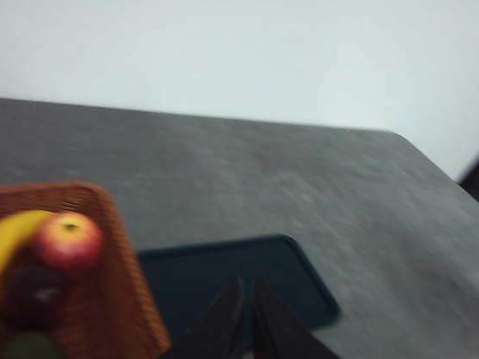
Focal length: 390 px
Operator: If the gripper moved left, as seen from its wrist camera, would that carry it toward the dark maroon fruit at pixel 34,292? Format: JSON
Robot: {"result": "yes"}
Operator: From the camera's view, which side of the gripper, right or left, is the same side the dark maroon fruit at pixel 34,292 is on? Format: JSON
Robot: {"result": "left"}
